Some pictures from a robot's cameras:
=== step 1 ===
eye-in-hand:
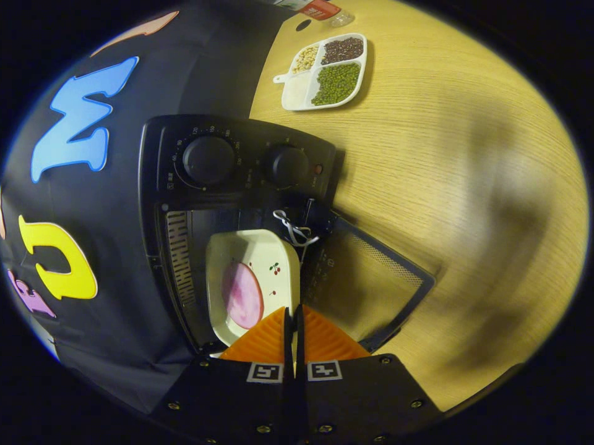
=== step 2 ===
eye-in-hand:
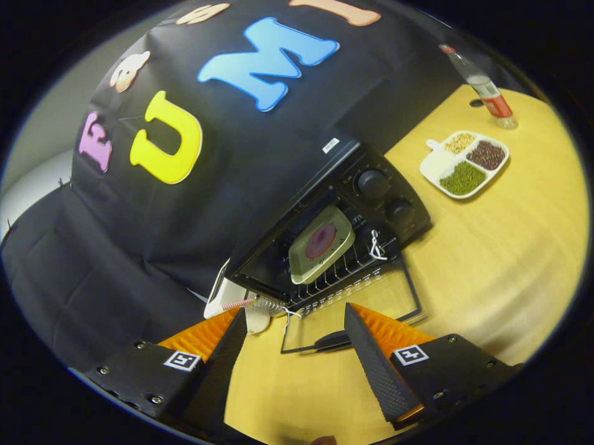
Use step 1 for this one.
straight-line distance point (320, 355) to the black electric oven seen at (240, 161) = 147 mm.
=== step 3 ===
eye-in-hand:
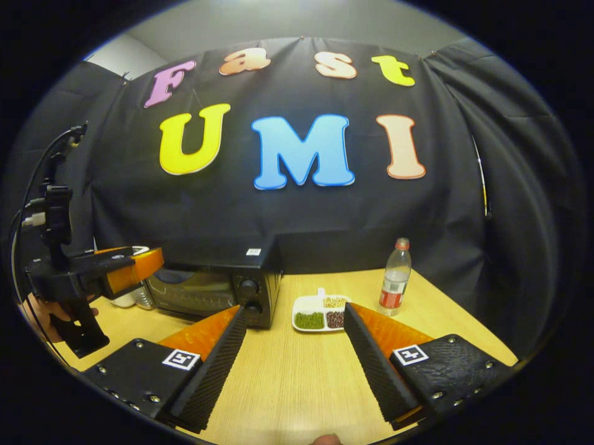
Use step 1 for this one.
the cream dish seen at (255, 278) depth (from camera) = 179 mm.
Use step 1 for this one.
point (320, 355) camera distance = 76 mm.
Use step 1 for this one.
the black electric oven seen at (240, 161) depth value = 133 mm.
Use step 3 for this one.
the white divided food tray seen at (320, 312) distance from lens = 424 mm.
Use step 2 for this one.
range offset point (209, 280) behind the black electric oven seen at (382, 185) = 588 mm.
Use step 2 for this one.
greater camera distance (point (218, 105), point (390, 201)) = Point (218, 105).
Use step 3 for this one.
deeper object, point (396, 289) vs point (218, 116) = Point (218, 116).
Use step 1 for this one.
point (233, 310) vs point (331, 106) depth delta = 35 mm.
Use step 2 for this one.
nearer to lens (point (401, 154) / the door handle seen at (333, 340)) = The door handle seen at (333, 340).
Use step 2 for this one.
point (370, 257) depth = 260 mm.
